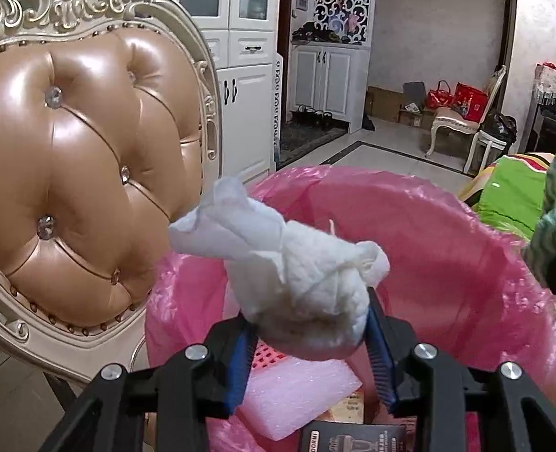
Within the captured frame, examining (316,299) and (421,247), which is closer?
(316,299)

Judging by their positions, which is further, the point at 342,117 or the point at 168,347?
the point at 342,117

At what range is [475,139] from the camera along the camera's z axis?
206.7 centimetres

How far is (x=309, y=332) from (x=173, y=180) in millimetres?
357

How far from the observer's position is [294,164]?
7.427 feet

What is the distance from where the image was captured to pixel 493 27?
2.211 m

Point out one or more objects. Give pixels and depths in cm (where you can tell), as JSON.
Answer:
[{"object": "white foam sheet", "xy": [299, 393], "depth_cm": 18.7}, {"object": "pink bag liner", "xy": [457, 254], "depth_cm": 20.6}, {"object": "crumpled white tissue", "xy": [294, 273], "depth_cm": 8.9}, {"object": "black box", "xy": [354, 446]}]

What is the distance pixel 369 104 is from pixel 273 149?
2362mm

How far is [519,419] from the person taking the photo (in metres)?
0.039

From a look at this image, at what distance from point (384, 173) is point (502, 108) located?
2691mm

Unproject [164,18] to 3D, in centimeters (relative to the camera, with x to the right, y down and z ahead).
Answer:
(-20.2, -34.3, 38.0)

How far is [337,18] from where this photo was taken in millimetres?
2697

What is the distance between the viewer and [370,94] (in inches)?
141.85

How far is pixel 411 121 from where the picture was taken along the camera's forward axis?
11.298ft

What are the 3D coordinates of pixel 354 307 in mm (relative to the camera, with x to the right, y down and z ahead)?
(25, 27, 94)

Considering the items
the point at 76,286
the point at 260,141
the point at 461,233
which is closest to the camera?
the point at 461,233

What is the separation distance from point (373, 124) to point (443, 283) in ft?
11.698

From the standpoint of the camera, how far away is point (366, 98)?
363.9 centimetres
